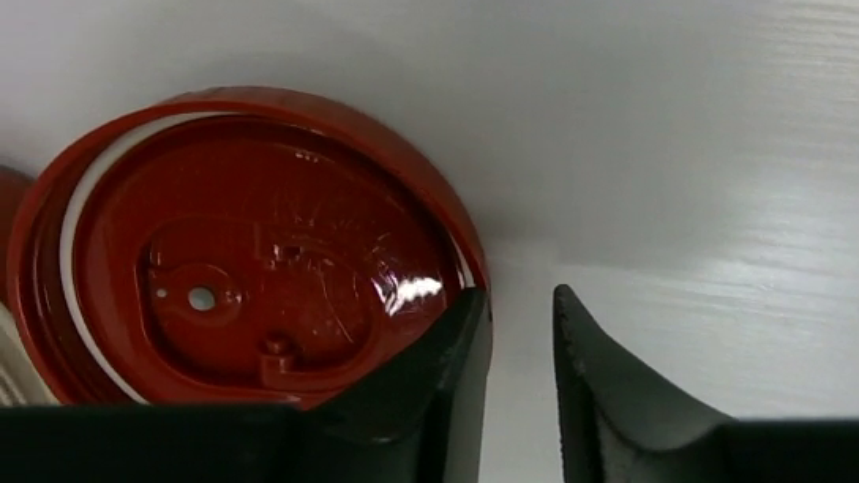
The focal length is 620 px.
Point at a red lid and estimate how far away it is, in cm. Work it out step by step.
Pixel: (243, 243)
Edge pixels: (15, 242), (481, 251)
Apparent size = √((481 - 15)² + (251 - 242)²) = 466 px
True size ≈ 11.0 cm
Distance from the camera = focal length × true size / apparent size = 620 × 11.0 / 466 = 14.6 cm
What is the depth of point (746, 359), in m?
0.156
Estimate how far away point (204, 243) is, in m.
0.147
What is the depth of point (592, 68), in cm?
13.5
